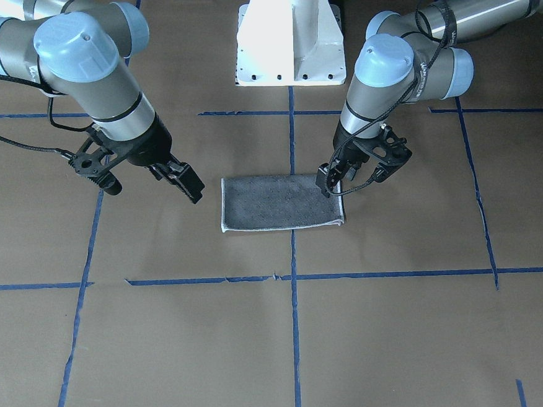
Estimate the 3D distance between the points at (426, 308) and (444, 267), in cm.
9.3
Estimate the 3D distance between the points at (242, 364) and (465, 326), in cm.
42.1
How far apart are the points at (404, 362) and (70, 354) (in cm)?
59.4
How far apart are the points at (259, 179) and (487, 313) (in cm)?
52.6
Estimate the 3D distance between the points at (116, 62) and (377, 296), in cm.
57.6
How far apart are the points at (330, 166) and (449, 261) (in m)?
0.31
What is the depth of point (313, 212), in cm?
88.2
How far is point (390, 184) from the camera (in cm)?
92.8
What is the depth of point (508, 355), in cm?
78.9
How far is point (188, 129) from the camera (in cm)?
96.2
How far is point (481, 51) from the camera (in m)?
1.11
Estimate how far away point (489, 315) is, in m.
0.82
